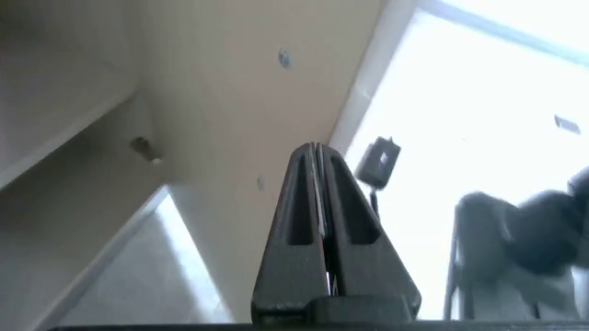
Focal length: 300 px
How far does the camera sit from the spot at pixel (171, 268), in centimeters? About 69.3 centimeters.
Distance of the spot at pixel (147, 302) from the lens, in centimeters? About 63.7 centimeters.
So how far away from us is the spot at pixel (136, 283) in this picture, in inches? About 25.2 inches.
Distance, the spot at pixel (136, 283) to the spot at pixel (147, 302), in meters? About 0.048 meters.
